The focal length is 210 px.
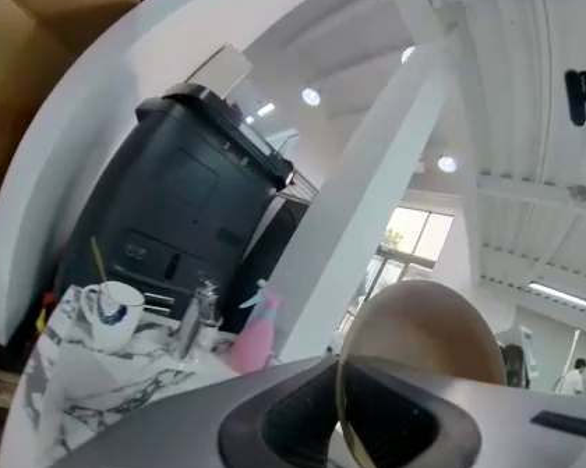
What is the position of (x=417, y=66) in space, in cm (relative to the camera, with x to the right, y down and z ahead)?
(61.8, -94.7, 86.7)

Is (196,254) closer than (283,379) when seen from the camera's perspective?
No

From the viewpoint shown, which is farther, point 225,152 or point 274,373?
point 225,152

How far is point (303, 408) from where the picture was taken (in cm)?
7.1

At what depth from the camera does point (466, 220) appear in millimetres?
2295

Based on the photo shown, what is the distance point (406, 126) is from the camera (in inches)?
28.25

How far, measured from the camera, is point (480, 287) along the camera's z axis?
329.6 cm

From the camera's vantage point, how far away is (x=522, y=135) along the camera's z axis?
1.094 meters

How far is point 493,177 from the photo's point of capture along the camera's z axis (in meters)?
1.705

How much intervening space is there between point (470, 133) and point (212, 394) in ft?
7.282

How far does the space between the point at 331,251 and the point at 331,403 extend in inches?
22.05

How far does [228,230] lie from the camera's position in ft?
2.407

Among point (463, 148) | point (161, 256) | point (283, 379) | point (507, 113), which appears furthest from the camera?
point (463, 148)

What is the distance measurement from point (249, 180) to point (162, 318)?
1.648 ft

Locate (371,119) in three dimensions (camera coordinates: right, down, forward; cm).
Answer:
(33.7, -53.8, 86.7)

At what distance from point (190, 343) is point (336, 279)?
45.4 centimetres

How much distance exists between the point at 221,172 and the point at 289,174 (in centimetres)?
25.0

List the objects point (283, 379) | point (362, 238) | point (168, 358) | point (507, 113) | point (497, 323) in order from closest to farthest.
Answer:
1. point (283, 379)
2. point (168, 358)
3. point (362, 238)
4. point (507, 113)
5. point (497, 323)

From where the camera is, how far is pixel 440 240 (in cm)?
438.1

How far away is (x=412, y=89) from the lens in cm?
78.0

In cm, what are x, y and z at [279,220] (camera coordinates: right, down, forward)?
(-6.9, -6.8, 109.5)

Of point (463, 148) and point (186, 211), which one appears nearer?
point (186, 211)

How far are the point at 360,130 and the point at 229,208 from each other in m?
0.654
